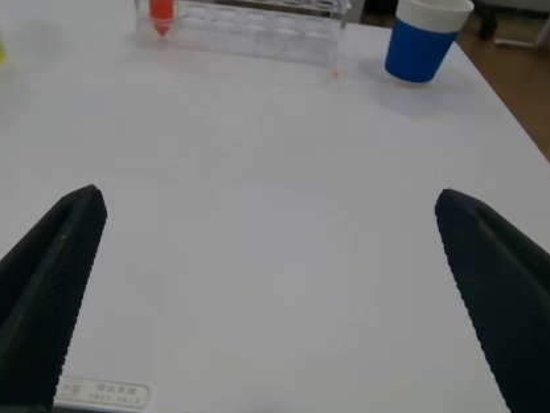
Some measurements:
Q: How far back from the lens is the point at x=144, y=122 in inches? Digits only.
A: 15
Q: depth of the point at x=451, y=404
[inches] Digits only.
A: 9
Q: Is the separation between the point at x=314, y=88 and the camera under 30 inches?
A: Yes
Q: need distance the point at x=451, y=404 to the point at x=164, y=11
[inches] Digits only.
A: 18
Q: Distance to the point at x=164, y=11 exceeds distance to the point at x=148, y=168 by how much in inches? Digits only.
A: 6
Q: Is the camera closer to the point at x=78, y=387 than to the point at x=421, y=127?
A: Yes
